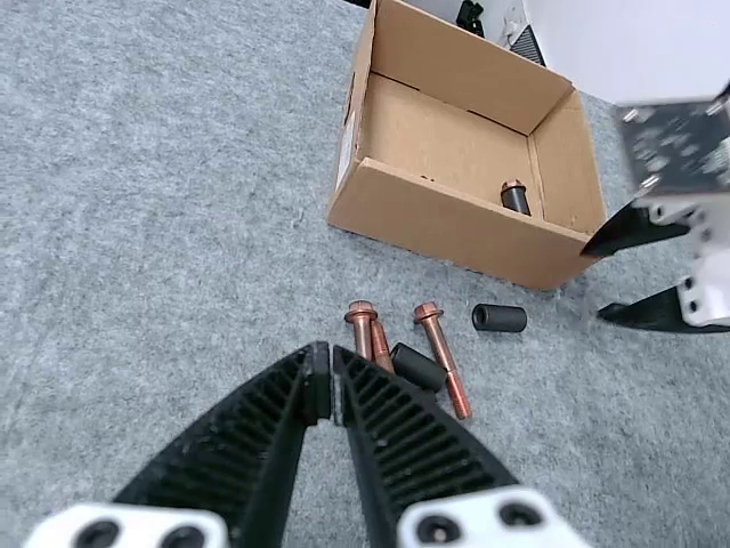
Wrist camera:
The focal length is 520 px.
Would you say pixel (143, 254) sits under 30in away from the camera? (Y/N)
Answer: Y
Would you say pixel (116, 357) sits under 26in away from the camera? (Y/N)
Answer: Y
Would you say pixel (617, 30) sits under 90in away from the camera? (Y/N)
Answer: Y
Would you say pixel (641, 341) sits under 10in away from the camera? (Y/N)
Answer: N
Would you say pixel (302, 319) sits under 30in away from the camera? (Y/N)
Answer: Y
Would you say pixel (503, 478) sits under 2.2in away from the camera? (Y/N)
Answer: N
